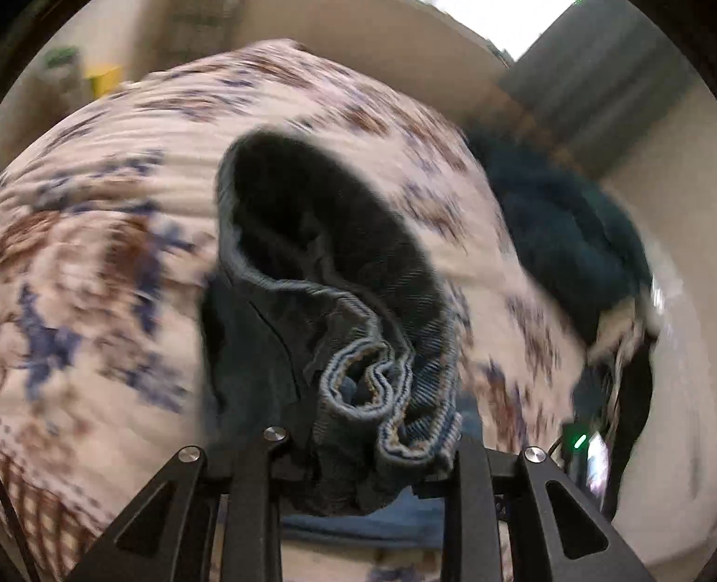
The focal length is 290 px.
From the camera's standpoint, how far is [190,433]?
0.201 m

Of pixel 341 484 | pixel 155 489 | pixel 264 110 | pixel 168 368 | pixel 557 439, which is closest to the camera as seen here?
pixel 155 489

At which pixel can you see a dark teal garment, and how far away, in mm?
(567, 231), 647 mm

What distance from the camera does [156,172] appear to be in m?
0.315

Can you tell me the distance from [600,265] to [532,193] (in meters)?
0.312

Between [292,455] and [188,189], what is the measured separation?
1.265ft

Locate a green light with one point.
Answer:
(581, 439)

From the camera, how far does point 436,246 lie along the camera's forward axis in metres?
0.537

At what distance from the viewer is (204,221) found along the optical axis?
32.0 centimetres

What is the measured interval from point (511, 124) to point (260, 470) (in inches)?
66.23

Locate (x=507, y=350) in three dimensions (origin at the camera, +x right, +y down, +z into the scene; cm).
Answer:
(28.5, 11.1, 48.2)

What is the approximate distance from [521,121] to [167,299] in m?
1.663

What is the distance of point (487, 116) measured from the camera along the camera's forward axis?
46.70 inches

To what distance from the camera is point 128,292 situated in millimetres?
232

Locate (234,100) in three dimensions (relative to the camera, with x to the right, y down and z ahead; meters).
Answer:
(-0.287, -0.447, 0.507)

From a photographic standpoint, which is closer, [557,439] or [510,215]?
[557,439]

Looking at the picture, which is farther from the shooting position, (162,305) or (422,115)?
(422,115)

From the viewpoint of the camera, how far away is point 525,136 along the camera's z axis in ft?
3.907

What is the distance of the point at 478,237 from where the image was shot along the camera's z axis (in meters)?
0.654

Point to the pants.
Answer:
(376,388)
